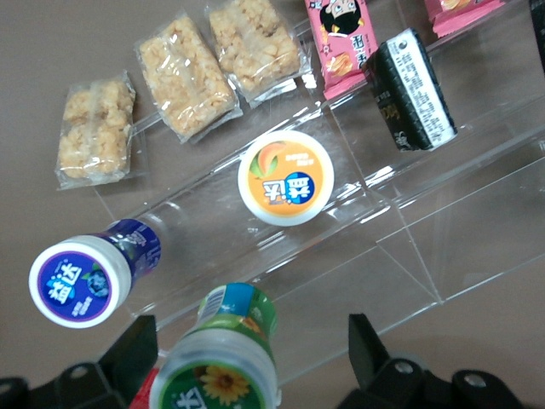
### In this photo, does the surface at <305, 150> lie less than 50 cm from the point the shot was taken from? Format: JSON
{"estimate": true}

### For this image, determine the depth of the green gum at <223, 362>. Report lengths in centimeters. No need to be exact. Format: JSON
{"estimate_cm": 13}

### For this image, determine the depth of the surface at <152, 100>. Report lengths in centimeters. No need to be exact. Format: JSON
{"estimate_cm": 32}

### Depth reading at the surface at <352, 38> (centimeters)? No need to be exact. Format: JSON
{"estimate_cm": 27}

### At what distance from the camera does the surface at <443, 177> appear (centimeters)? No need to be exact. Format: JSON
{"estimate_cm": 35}

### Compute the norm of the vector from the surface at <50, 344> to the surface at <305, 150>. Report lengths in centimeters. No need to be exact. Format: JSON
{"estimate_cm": 40}

